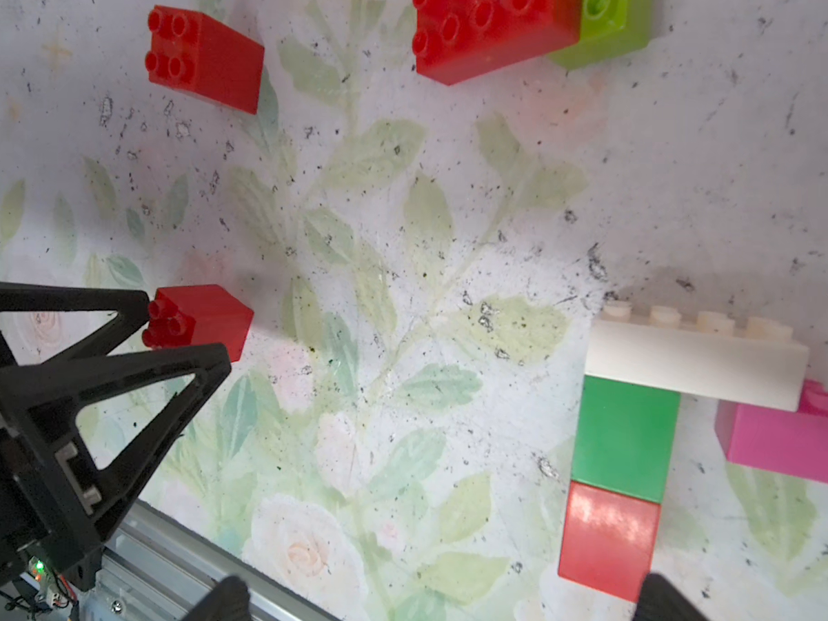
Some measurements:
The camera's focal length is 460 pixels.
(1) If the gripper were lined up over the green brick @ 626,414 but meant to reach the pink brick @ 800,443, which way should it shift in the image, left or right?
Solution: right
(2) If the gripper needs to reach the green brick @ 626,414, does it go left or right from the camera's viewpoint?
Solution: right
